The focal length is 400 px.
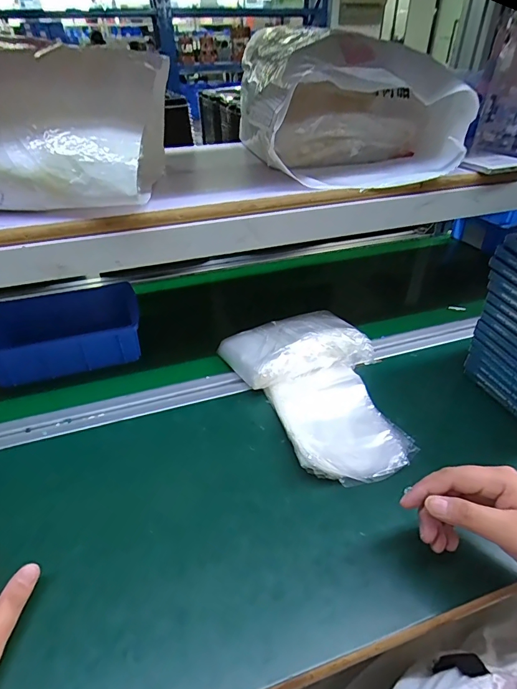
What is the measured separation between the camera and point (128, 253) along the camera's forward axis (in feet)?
1.348

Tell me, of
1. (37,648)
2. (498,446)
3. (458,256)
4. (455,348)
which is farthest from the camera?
(458,256)

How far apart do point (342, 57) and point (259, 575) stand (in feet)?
1.740

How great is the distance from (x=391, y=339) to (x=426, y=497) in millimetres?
312

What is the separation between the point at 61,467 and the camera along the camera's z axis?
0.433m

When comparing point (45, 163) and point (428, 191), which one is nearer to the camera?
point (45, 163)

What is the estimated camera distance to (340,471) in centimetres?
40.7

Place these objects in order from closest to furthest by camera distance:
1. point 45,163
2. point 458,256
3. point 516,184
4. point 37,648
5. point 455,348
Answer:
point 37,648, point 45,163, point 516,184, point 455,348, point 458,256

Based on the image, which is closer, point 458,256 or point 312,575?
point 312,575

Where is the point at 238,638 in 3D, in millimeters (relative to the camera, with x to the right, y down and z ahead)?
(-15, 227, 312)

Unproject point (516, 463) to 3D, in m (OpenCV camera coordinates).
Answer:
(0.280, 0.129, 0.438)

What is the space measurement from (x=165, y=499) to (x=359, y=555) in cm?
19.1

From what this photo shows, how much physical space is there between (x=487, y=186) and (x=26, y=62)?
1.698 feet

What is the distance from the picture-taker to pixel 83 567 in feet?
1.146

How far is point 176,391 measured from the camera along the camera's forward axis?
1.732ft

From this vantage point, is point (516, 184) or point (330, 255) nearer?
point (516, 184)

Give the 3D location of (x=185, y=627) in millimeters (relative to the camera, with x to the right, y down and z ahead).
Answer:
(-57, 222, 318)

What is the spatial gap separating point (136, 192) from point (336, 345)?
30.5 cm

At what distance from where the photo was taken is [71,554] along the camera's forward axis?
14.12 inches

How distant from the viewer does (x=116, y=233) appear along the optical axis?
39.3 cm

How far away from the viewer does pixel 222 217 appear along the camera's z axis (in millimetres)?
416

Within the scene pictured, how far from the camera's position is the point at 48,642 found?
1.018 ft

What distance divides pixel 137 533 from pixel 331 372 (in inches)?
11.67
